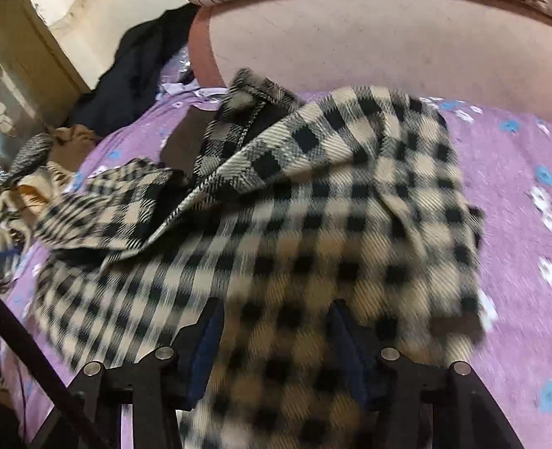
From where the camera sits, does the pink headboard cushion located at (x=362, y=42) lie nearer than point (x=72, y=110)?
yes
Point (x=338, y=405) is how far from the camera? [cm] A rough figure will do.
Somewhere near 9 centimetres.
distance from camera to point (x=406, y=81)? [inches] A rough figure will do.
About 11 inches from the camera.
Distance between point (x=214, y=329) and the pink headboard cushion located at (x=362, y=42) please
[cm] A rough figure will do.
My estimate is 37 centimetres.
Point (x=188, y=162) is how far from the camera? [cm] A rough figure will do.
Point (x=188, y=162) sits about 28 centimetres away.
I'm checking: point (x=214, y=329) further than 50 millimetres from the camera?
yes
